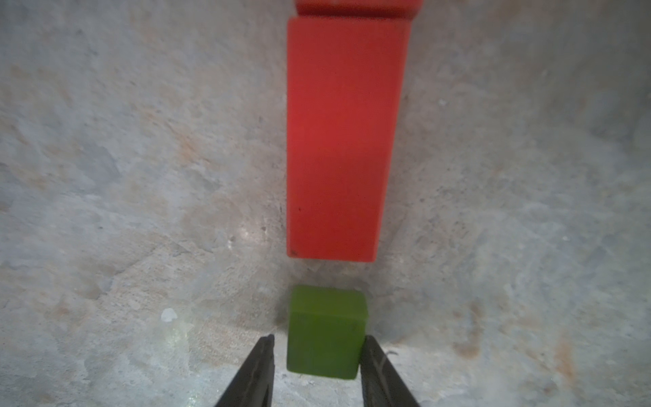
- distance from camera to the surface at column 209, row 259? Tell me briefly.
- Somewhere near 9.8cm.
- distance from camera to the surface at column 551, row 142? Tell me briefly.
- Somewhere near 7.3cm.
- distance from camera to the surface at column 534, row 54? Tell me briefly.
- Somewhere near 6.7cm.
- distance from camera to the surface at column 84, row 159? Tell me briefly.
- Somewhere near 8.8cm.
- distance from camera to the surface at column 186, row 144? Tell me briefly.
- Somewhere near 8.3cm.
